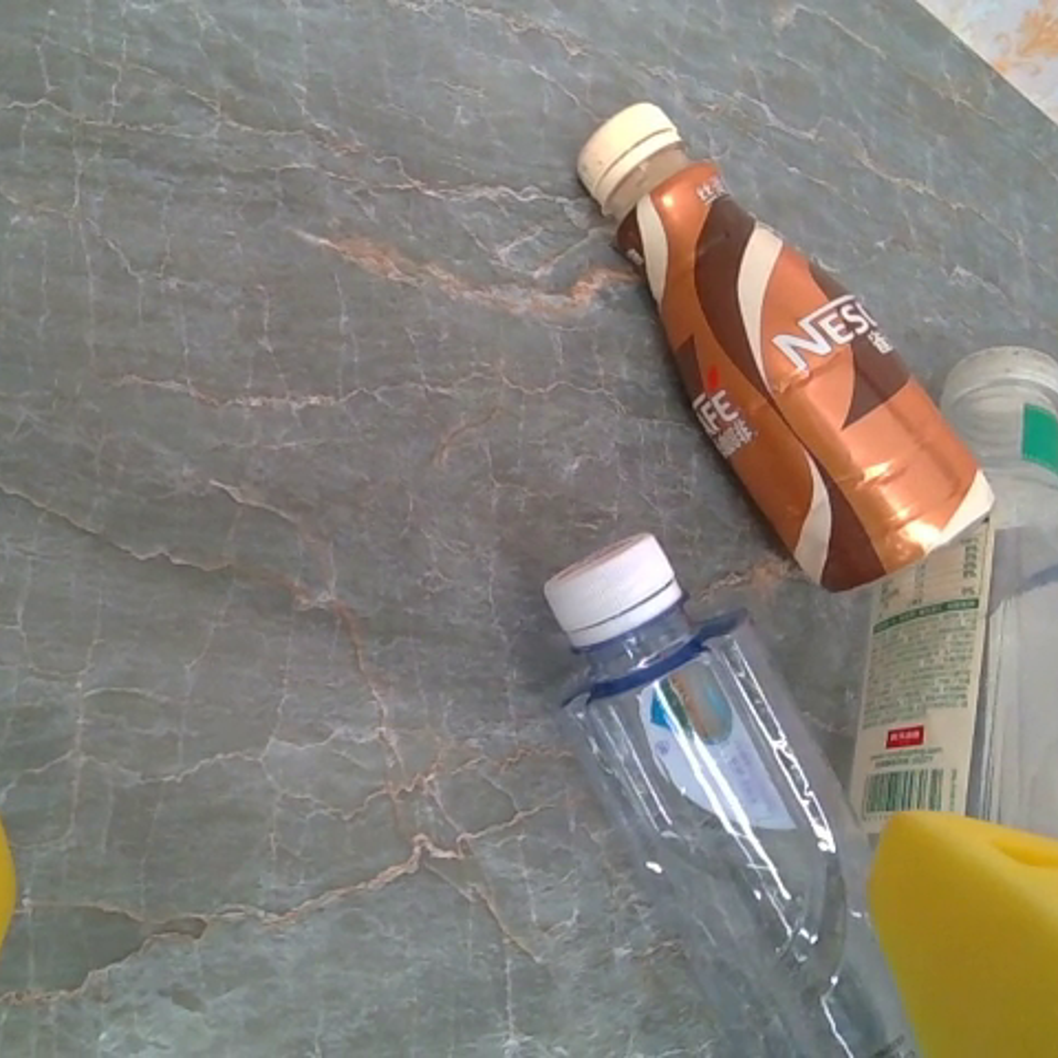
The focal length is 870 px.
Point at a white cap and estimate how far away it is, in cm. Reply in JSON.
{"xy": [602, 596], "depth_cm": 21.1}
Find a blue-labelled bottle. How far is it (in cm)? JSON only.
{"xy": [726, 799], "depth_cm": 20.3}
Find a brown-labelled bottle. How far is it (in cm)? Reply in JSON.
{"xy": [807, 402], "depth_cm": 24.6}
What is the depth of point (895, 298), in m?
0.36
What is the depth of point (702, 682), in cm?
20.1
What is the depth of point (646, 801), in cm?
21.4
